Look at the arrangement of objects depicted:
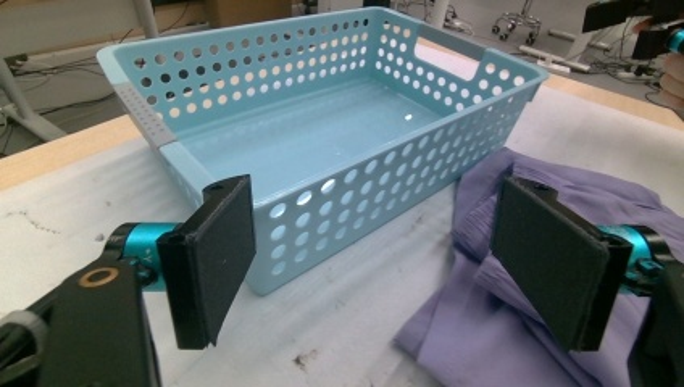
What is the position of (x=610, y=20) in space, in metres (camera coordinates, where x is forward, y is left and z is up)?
(0.329, -0.254, 0.165)

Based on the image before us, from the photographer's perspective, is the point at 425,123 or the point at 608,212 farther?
the point at 425,123

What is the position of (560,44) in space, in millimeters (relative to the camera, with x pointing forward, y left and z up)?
(2842, -1787, 1223)

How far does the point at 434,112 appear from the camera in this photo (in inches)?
15.35

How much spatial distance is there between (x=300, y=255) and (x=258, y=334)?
0.159 ft

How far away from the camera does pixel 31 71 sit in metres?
1.730

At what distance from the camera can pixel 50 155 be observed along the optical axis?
12.08 inches

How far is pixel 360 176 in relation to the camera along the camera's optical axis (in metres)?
0.193

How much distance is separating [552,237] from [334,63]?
35.4cm

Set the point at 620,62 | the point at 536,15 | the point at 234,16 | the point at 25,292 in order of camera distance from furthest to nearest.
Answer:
the point at 536,15 > the point at 620,62 > the point at 234,16 > the point at 25,292

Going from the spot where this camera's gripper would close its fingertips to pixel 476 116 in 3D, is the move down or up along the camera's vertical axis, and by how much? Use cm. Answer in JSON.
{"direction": "up", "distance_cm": 5.6}

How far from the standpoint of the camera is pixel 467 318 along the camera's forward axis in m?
0.200

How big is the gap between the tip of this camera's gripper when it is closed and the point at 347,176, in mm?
75

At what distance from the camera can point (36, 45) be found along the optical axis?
1299 mm

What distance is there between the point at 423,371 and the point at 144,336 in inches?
6.66

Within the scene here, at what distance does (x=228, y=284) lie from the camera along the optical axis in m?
0.084

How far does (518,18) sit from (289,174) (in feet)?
11.157

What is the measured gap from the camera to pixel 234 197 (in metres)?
0.088

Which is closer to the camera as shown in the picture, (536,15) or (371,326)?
(371,326)

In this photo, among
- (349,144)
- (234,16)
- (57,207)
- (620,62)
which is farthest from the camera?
(620,62)

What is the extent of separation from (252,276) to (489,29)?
3357 mm

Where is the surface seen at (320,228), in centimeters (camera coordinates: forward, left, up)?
(20.1, 1.3, -2.0)

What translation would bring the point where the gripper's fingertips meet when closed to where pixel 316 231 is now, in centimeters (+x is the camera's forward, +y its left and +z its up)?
(8.8, 2.4, -2.0)

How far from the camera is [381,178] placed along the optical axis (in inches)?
8.36

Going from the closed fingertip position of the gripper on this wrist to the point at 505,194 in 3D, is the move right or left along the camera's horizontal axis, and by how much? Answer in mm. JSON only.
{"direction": "right", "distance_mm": 36}

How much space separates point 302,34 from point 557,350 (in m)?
0.326
